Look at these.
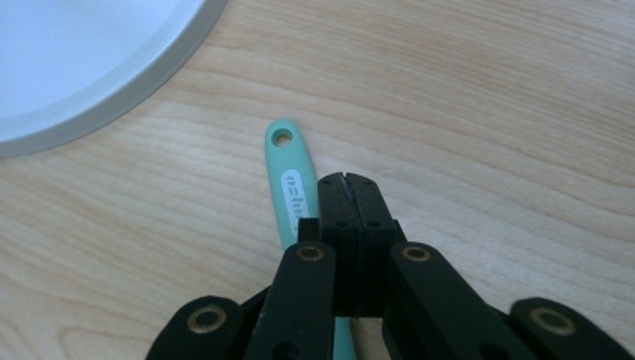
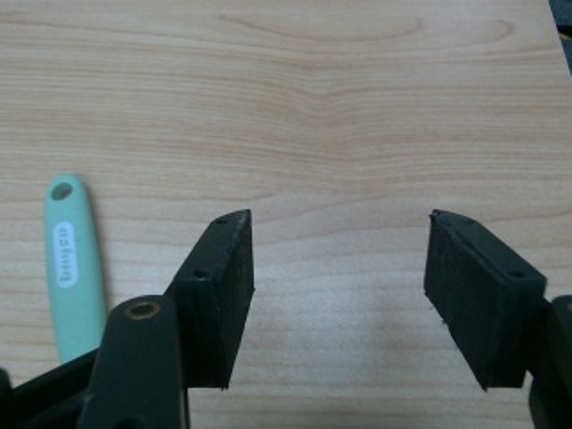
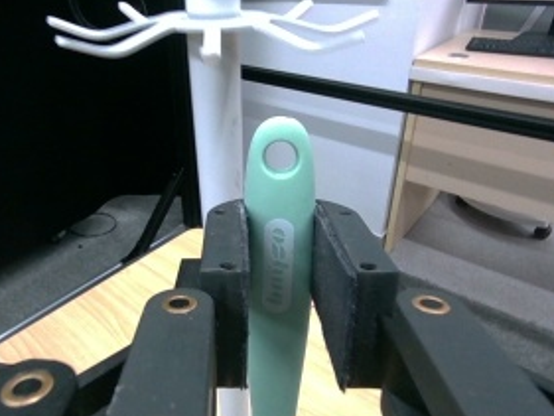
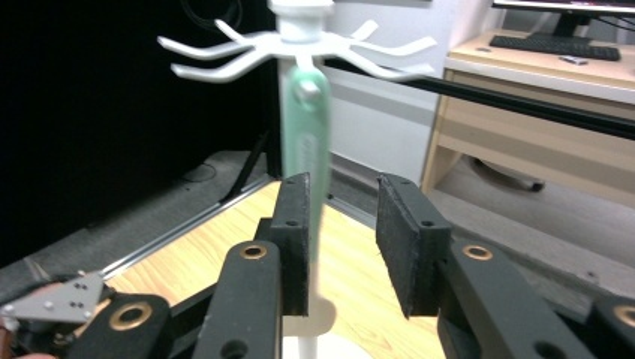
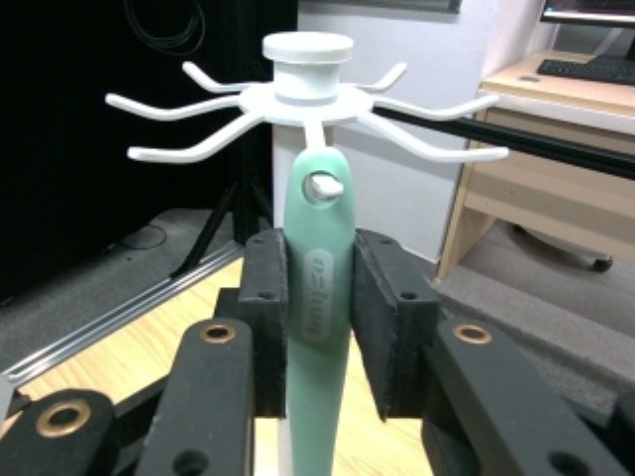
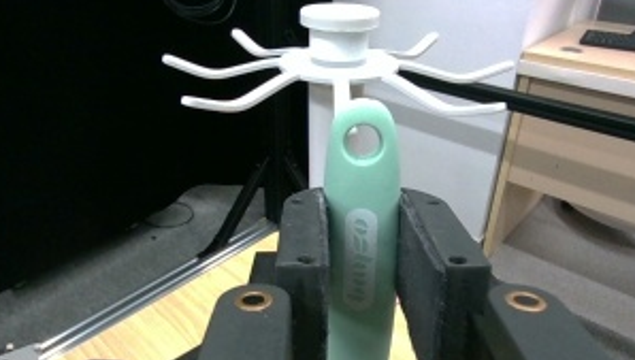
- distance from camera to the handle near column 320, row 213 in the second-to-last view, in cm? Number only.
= 9.4
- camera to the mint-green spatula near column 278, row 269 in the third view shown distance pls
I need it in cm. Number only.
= 10.8
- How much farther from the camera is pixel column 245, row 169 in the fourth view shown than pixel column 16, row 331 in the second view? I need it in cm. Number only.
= 158.7
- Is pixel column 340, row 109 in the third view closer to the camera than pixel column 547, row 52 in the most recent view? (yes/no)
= No.
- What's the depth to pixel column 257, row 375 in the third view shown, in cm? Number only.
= 13.3
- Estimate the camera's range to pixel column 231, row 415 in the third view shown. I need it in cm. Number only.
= 26.6
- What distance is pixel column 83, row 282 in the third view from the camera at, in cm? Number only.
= 155.7
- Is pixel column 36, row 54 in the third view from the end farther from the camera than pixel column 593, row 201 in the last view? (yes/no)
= No.
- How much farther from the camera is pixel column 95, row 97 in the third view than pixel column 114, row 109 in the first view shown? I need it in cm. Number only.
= 142.5
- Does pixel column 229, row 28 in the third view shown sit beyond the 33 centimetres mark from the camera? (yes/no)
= No.
